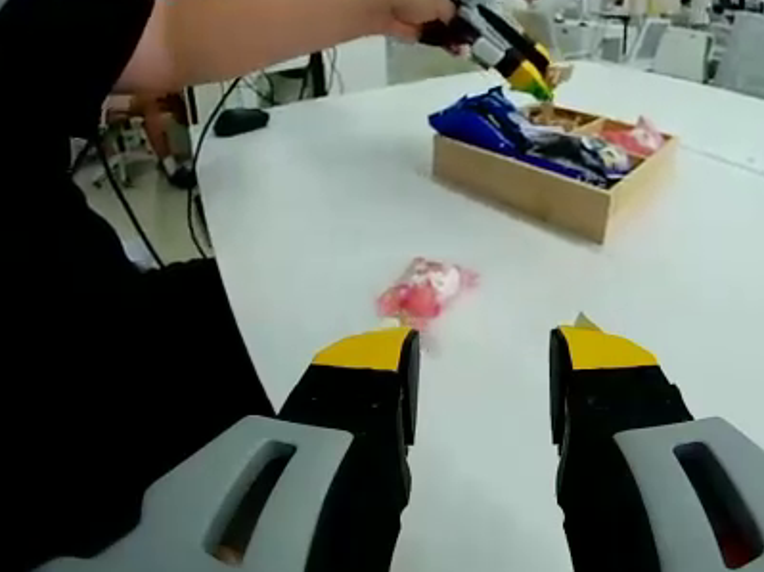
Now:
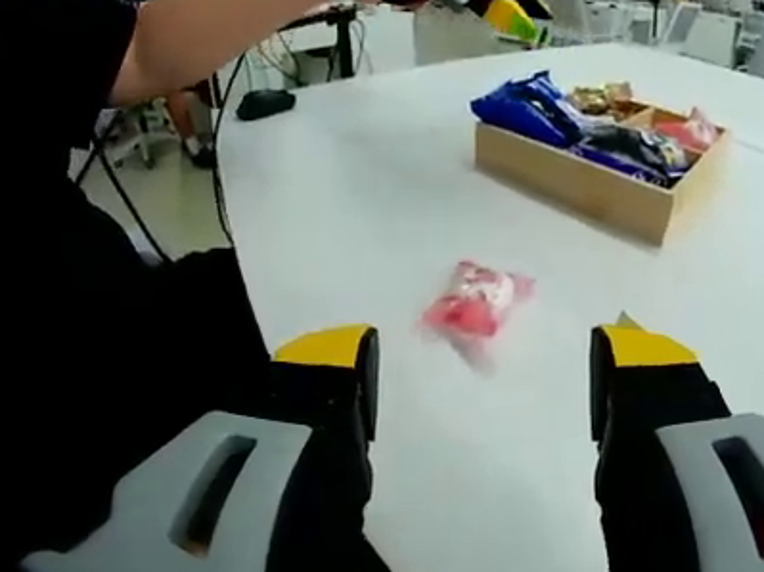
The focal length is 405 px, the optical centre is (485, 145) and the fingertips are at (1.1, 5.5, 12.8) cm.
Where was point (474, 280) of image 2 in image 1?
[423, 271]
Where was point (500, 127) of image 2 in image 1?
[455, 138]
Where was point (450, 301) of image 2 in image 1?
[401, 289]
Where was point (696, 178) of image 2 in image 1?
[637, 181]
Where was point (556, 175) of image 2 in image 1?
[504, 180]
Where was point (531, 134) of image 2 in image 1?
[482, 144]
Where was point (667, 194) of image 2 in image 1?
[605, 194]
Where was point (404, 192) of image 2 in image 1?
[367, 198]
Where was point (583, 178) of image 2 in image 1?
[529, 183]
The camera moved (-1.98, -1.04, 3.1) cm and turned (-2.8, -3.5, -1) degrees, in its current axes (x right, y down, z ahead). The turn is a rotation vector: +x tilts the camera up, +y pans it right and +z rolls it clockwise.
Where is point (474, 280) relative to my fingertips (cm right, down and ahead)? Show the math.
In image 1: (423, 271)
Lens distortion: small
With the camera's turn undone = (423, 271) rotated by (2.8, 3.5, 1) degrees = (447, 248)
Shift in y = 248 - 280 = -32 px
Pixels from centre = 248 - 145 = 103 px
Depth = (focal length * move down - pixels from centre * move ahead) / shift = (405 * (-1.04) - 103 * 3.1) / (-32) = (-421.2 - 319.3) / (-32) = -740.5 / (-32) = 23.1 cm
Right of the camera: about -0.6 cm
Down from the camera: about 8.1 cm
From the fingertips = (right, down, depth) - fingertips = (-0.6, 8.1, 23.1) - (1.1, 5.5, 12.8) = (-1.7, 2.6, 10.3) cm
If I closed now, would that point be between the fingertips? no
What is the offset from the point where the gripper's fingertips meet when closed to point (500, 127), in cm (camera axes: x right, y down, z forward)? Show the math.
In image 1: (455, 138)
Lens distortion: small
With the camera's turn undone = (455, 138) rotated by (2.8, 3.5, 1) degrees = (480, 118)
Shift in x = 480 - 500 = -20 px
Pixels from centre = 480 - 485 = -5 px
Depth = (focal length * move right - pixels from centre * move ahead) / shift = (405 * (-1.98) - (-5) * 3.1) / (-20) = (-801.9 - (-15.5)) / (-20) = -786.4 / (-20) = 39.3 cm
Right of the camera = (x - centre x) * depth / focal length = (500 - 485) * 39.3 / 405 = 1.5 cm
Down from the camera = (y - centre y) * depth / focal length = (127 - 145) * 39.3 / 405 = -1.7 cm
From the fingertips = (right, down, depth) - fingertips = (1.5, -1.7, 39.3) - (1.1, 5.5, 12.8) = (0.4, -7.2, 26.5) cm
If I closed now, would that point be between the fingertips? no
